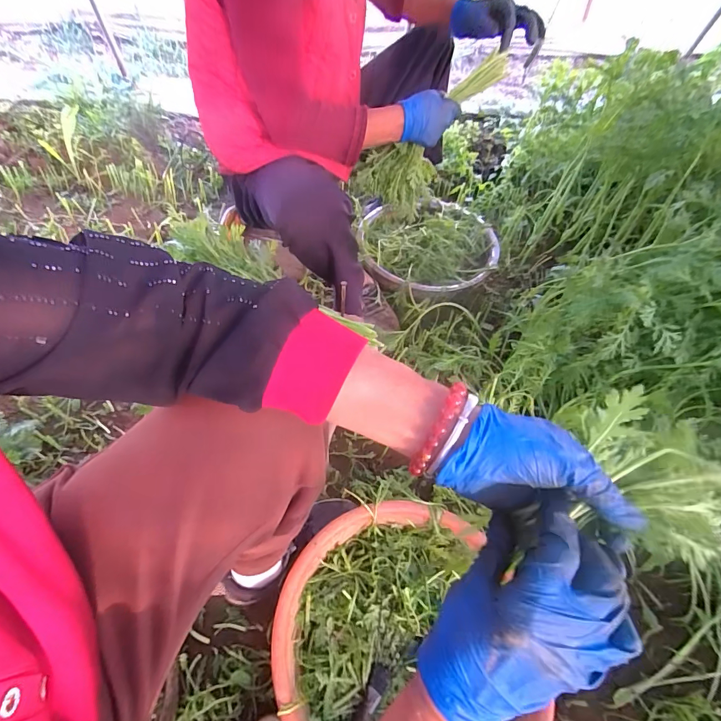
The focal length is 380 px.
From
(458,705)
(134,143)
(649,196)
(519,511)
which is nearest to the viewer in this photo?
(458,705)

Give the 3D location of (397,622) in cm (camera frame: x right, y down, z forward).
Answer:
(5.2, 38.2, 54.4)

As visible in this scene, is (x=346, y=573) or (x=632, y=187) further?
(x=632, y=187)

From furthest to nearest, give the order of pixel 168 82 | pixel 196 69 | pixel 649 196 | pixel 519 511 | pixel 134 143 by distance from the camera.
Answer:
1. pixel 168 82
2. pixel 134 143
3. pixel 649 196
4. pixel 196 69
5. pixel 519 511

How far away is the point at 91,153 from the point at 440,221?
1.130 m

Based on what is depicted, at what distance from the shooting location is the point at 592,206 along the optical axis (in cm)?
114.8

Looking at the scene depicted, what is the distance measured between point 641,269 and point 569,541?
0.652 metres

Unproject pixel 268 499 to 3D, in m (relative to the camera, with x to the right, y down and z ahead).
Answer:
(-0.080, 0.120, 0.316)

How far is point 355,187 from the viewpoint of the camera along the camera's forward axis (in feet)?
2.812

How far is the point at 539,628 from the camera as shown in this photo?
0.204 metres

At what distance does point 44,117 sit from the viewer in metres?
1.207

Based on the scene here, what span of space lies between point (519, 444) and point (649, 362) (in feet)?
1.974

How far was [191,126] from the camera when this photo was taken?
1307mm

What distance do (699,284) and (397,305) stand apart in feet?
1.704

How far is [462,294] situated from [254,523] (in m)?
0.841

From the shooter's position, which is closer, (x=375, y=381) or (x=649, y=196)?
(x=375, y=381)

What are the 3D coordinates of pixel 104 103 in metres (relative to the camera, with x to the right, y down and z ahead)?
(-0.931, -0.919, 1.355)

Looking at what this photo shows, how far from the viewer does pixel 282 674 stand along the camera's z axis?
47.9 cm

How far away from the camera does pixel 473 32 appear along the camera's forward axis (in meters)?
0.785

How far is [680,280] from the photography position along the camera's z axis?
2.160 ft

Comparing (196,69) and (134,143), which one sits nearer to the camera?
(196,69)

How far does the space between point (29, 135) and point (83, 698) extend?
1.664 meters

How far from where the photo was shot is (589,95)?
125.8 cm
